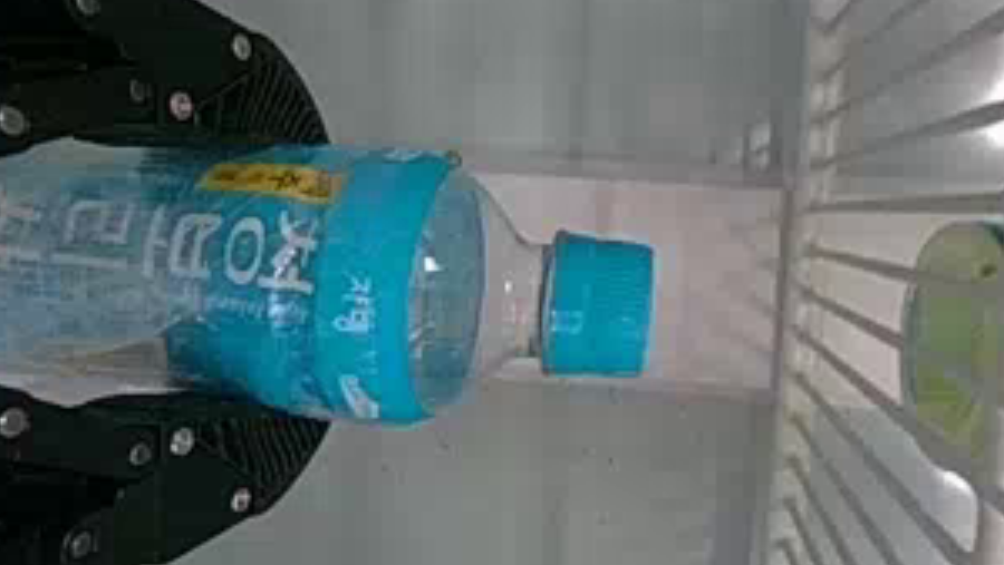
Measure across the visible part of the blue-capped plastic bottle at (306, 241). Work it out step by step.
True span ≈ 5.6 cm
Edge pixels: (298, 411), (311, 148)
Apparent span = √((311 - 298)² + (411 - 148)²) = 263 px
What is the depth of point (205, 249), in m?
0.143
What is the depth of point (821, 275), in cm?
27.5
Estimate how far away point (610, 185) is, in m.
0.304
